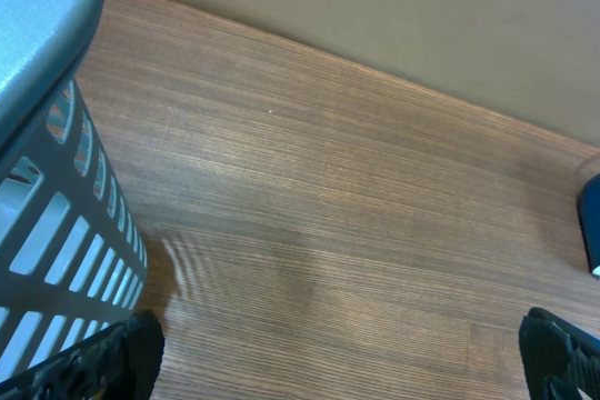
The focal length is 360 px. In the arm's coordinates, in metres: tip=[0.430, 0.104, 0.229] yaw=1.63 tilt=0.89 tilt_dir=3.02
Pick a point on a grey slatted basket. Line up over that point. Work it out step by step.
Grey slatted basket: at (67, 255)
Going straight down, the gripper lands at: (280, 349)
Offset right in the image ≈ -0.098 m
Offset up in the image ≈ 0.030 m
Image right, in the arm's axes = (cos(yaw), sin(yaw)) = (cos(1.63), sin(1.63)) = (-0.059, 0.998)
Image up, in the arm's axes = (-sin(yaw), cos(yaw)) = (-0.998, -0.059)
Move = offset right * image right + offset up * image up = -0.098 * (-0.059, 0.998) + 0.030 * (-0.998, -0.059) = (-0.024, -0.100) m
New position = tip + move = (0.430, 0.104) + (-0.024, -0.100) = (0.406, 0.004) m
Length of the move = sqrt((-0.024)^2 + (-0.100)^2) = 0.103 m
Lined up before the move (within 0.02 m)? 0.103 >= 0.02, so no
